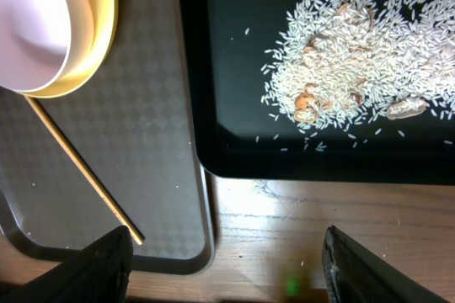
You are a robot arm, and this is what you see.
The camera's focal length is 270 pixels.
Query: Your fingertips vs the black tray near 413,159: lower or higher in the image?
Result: lower
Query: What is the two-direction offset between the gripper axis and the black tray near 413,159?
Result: 6.3 inches to the right; 1.2 inches down
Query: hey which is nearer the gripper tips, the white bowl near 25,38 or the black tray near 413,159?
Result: the black tray
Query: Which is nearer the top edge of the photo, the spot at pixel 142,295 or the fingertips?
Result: the fingertips
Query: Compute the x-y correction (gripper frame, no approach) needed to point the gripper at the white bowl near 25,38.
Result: 7.7 inches to the left; 2.4 inches up
